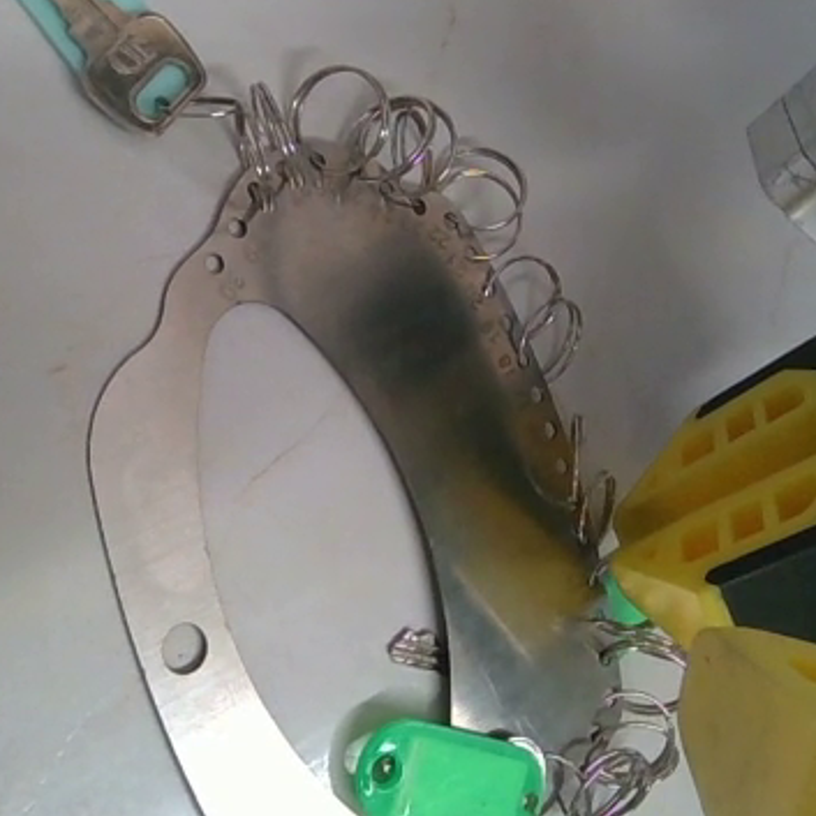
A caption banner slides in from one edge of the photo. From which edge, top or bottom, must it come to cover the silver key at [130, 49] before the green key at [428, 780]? top
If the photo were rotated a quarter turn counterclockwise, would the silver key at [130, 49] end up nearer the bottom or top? bottom
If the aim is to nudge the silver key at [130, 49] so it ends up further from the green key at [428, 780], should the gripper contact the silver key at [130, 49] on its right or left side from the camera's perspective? right
